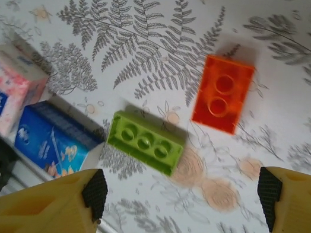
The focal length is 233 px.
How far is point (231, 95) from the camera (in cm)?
15.2
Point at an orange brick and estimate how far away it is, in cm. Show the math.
Pixel: (222, 93)
Opposite edges: (212, 127), (231, 59)
Size in pixels = sqrt((231 - 212)^2 + (127 - 59)^2) = 71 px
True size: about 4.8 cm
Depth = focal length * true size / size in pixels = 233 * 4.8 / 71 = 15.8 cm
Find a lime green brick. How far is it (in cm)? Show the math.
Pixel: (145, 143)
Opposite edges: (112, 123), (179, 158)
Size in pixels = sqrt((179 - 112)^2 + (158 - 123)^2) = 76 px
True size: about 6.4 cm
Depth = focal length * true size / size in pixels = 233 * 6.4 / 76 = 19.6 cm
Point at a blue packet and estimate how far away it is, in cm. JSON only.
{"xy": [54, 138], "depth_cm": 20.1}
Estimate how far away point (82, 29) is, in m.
0.200
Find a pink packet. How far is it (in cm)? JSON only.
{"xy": [9, 88], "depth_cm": 20.4}
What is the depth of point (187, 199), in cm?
20.5
